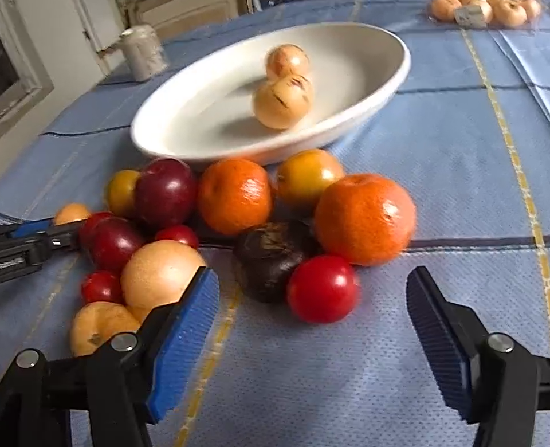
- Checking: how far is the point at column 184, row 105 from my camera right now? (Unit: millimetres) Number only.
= 352
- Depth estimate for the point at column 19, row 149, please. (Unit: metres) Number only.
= 1.10
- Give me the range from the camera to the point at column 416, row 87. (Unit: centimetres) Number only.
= 27
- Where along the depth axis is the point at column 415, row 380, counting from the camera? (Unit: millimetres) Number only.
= 126
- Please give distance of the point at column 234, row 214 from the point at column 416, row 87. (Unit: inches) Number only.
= 8
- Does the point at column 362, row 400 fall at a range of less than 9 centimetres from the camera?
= nope
